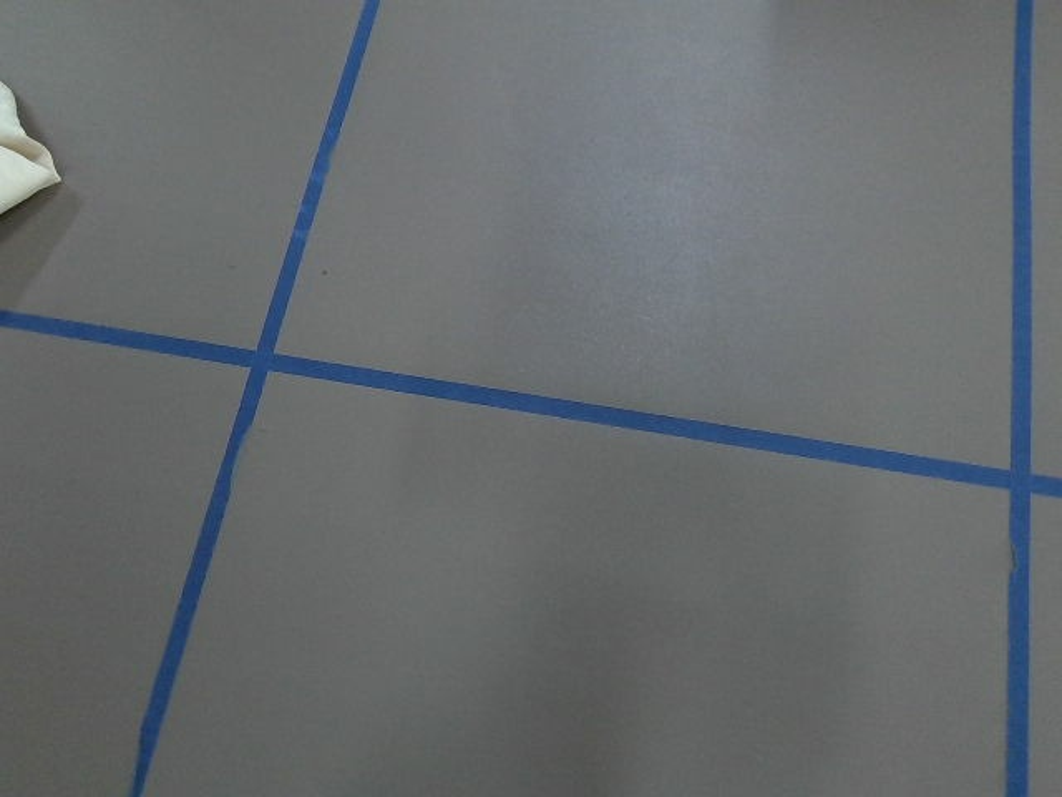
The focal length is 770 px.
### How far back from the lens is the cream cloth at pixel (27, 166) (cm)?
About 44.7 cm.

